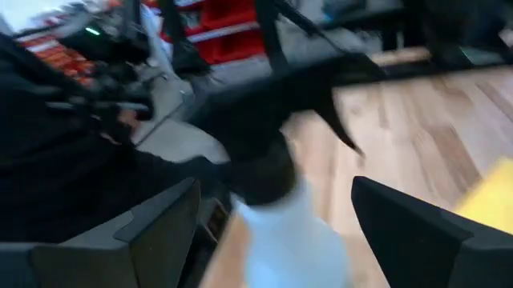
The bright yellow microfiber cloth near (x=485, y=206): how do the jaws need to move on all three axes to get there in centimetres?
23.9 cm right, 10.5 cm down and 14.2 cm forward to reach the bright yellow microfiber cloth near (x=485, y=206).

